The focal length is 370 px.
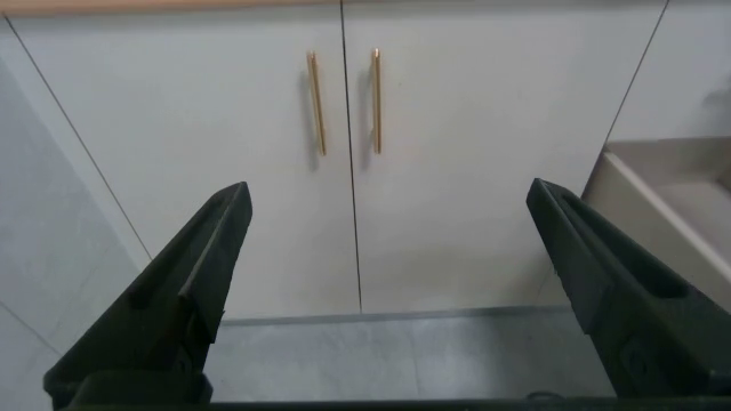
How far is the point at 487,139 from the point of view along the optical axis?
1.936 ft

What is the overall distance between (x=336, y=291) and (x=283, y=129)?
42.1 centimetres

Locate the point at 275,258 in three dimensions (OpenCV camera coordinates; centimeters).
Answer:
(-18.3, 9.7, 75.8)

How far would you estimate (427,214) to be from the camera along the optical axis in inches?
27.39

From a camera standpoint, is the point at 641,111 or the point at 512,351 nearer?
the point at 641,111

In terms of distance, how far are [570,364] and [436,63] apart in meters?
0.814

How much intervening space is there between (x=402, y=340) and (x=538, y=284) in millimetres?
367

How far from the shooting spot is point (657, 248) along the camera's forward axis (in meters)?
0.522

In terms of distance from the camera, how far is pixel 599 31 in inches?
19.10

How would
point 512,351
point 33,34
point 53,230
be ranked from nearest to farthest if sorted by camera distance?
point 33,34 < point 53,230 < point 512,351

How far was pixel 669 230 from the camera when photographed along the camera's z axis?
502 millimetres

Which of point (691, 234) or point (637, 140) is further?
point (637, 140)

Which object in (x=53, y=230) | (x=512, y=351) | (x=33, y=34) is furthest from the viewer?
(x=512, y=351)

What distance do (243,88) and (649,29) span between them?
21.74 inches

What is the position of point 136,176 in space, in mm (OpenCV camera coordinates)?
(-377, -57, 605)

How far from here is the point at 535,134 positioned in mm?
587

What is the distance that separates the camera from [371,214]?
691 mm

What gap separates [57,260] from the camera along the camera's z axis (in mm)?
555

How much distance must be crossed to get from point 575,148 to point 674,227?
183 millimetres

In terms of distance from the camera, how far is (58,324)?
55.4 cm

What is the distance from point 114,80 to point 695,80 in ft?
2.727

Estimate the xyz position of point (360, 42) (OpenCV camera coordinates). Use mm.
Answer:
(-7, -219, 483)
